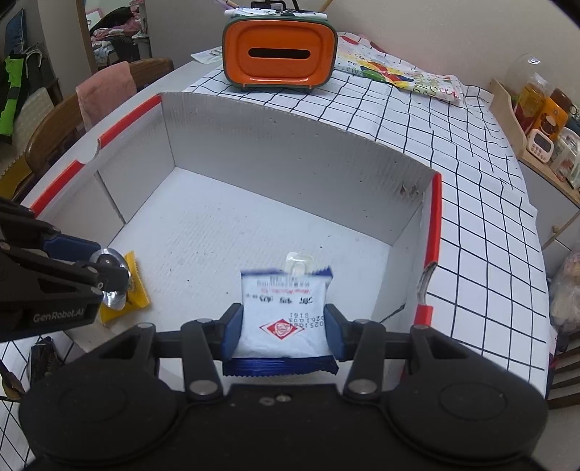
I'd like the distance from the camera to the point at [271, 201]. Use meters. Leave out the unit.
0.291

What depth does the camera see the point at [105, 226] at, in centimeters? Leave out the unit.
23.2

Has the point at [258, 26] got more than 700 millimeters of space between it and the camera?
nope

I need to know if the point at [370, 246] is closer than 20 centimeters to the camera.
nope

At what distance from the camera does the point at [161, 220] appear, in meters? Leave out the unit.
0.270

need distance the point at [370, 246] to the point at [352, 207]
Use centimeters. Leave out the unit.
4.6

